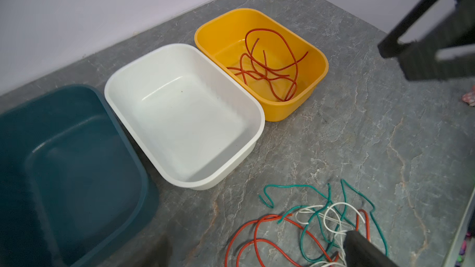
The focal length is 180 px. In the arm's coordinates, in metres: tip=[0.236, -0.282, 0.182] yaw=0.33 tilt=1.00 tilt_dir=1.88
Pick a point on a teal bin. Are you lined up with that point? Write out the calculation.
Teal bin: at (79, 193)
Going straight down, the gripper lands at: (246, 250)
Error right in the picture ≈ -0.250 m
Error up in the picture ≈ 0.070 m
Picture right, in the arm's axes = (cos(yaw), sin(yaw)) = (cos(0.33), sin(0.33)) = (0.946, 0.324)
Picture up, in the arm's axes = (-sin(yaw), cos(yaw)) = (-0.324, 0.946)
Move = error right × picture right + error up × picture up = -0.250 × (0.946, 0.324) + 0.070 × (-0.324, 0.946) = (-0.259, -0.015) m
New position = tip + move = (0.236, -0.282) + (-0.259, -0.015) = (-0.023, -0.297) m
Length of the move = √((-0.259)² + (-0.015)²) = 0.259 m
Lined up (within 0.02 m)? 0.259 ≥ 0.02, so no
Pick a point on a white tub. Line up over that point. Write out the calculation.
White tub: at (188, 114)
Going straight down, the gripper lands at: (246, 250)
Error right in the picture ≈ -0.113 m
Error up in the picture ≈ 0.208 m
Picture right, in the arm's axes = (cos(yaw), sin(yaw)) = (cos(0.33), sin(0.33)) = (0.946, 0.324)
Picture up, in the arm's axes = (-sin(yaw), cos(yaw)) = (-0.324, 0.946)
Move = error right × picture right + error up × picture up = -0.113 × (0.946, 0.324) + 0.208 × (-0.324, 0.946) = (-0.174, 0.160) m
New position = tip + move = (0.236, -0.282) + (-0.174, 0.160) = (0.062, -0.122) m
Length of the move = √((-0.174)² + 0.160²) = 0.236 m
Lined up already (within 0.02 m)? 0.236 ≥ 0.02, so no
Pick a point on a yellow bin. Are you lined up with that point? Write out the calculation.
Yellow bin: at (219, 37)
Going straight down, the gripper lands at: (246, 250)
Error right in the picture ≈ -0.065 m
Error up in the picture ≈ 0.380 m
Picture right, in the arm's axes = (cos(yaw), sin(yaw)) = (cos(0.33), sin(0.33)) = (0.946, 0.324)
Picture up, in the arm's axes = (-sin(yaw), cos(yaw)) = (-0.324, 0.946)
Move = error right × picture right + error up × picture up = -0.065 × (0.946, 0.324) + 0.380 × (-0.324, 0.946) = (-0.185, 0.338) m
New position = tip + move = (0.236, -0.282) + (-0.185, 0.338) = (0.051, 0.056) m
Length of the move = √((-0.185)² + 0.338²) = 0.385 m
Lined up (within 0.02 m)? 0.385 ≥ 0.02, so no
